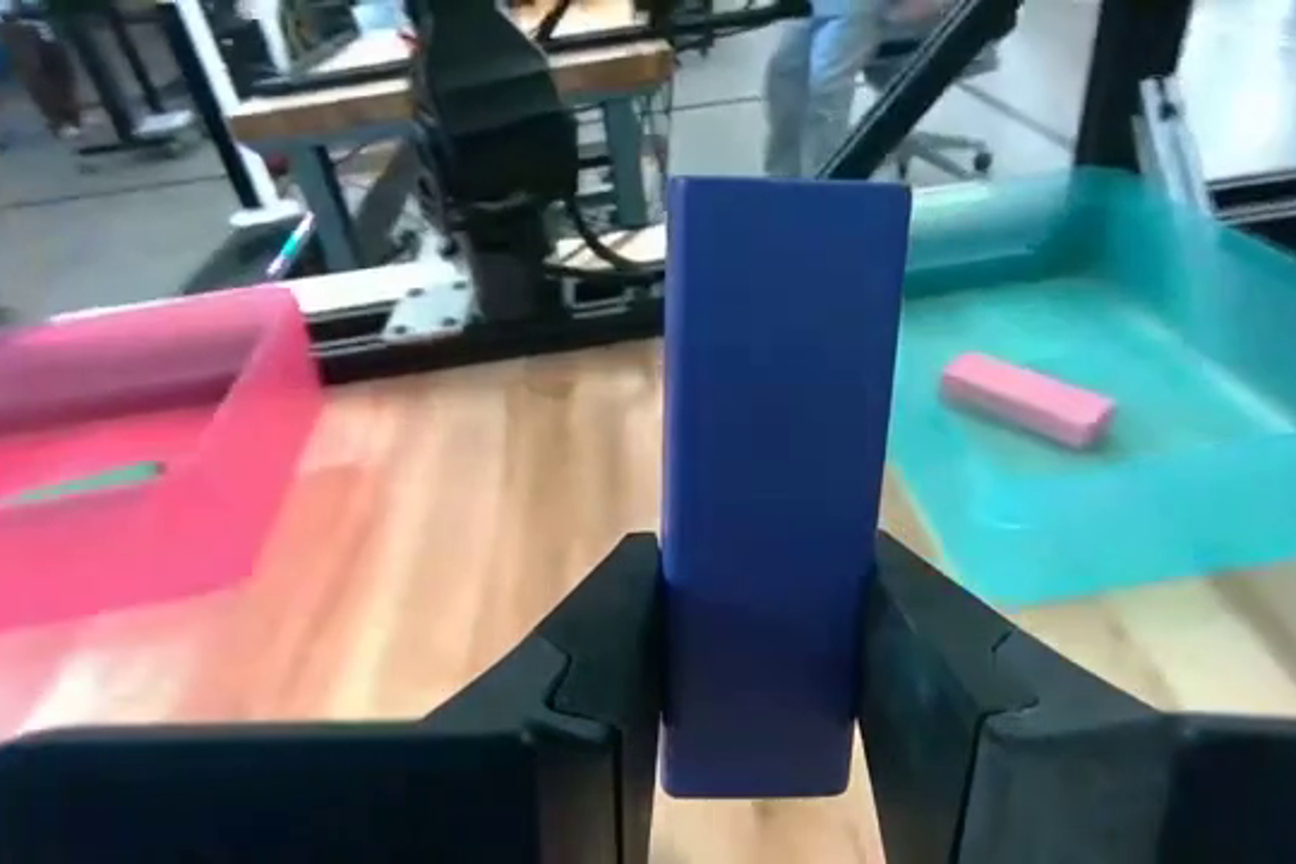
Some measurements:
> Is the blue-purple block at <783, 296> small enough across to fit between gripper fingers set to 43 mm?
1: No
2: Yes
2
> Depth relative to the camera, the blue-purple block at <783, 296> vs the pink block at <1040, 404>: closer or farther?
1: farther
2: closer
2
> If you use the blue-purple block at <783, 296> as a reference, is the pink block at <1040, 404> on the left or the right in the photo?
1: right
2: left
1
